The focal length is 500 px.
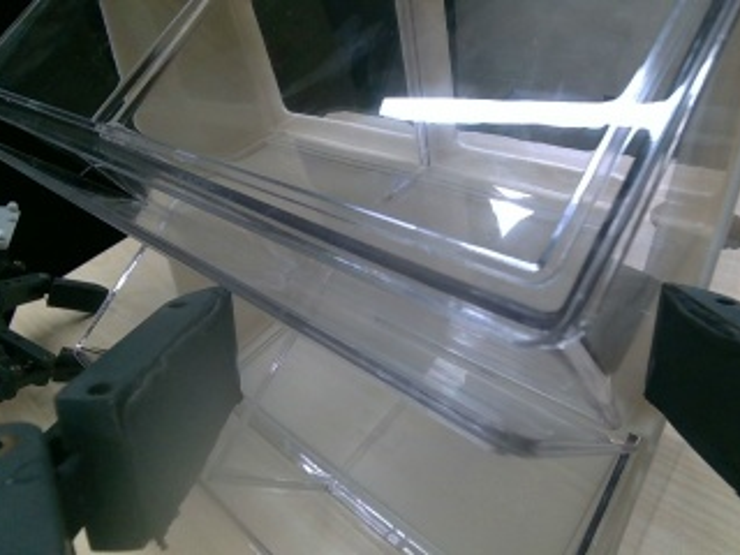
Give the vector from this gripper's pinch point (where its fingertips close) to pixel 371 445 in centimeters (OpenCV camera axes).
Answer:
(-1.4, 8.7, 17.0)

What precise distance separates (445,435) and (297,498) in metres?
0.086

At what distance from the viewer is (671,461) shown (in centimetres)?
23.5

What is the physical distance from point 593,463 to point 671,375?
18.7 centimetres

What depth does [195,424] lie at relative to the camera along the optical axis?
0.082 meters

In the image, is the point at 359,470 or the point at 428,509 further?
the point at 359,470

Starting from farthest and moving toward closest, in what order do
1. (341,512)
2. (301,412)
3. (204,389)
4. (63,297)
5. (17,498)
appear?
(63,297), (301,412), (341,512), (204,389), (17,498)

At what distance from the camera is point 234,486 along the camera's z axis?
0.933ft

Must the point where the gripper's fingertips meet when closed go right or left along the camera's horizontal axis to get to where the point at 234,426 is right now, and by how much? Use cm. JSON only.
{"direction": "left", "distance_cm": 9.8}

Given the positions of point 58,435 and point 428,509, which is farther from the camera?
point 428,509

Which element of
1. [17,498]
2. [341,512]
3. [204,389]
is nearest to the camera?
[17,498]

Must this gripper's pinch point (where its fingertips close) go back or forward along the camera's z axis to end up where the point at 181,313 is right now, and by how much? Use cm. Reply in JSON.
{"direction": "back", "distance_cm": 2.6}

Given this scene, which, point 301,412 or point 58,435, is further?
point 301,412

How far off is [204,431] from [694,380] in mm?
82

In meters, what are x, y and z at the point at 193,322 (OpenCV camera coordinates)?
(-0.028, 0.007, 0.082)

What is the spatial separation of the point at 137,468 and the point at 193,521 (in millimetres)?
241

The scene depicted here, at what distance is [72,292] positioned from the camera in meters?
0.426

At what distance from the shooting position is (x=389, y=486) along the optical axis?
26.1 cm

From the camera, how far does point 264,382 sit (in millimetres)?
335

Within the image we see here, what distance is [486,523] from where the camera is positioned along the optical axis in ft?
0.774

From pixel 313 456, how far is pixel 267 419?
4.3 centimetres

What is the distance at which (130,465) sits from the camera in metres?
0.067

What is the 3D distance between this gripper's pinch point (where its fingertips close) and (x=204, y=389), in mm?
52

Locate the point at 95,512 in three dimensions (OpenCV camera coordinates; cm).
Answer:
(-3.7, 3.2, 7.0)

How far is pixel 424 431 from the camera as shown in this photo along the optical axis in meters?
0.280

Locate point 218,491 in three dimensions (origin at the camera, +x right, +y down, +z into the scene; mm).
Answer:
(-84, 119, 285)

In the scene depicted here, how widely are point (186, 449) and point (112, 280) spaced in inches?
17.75
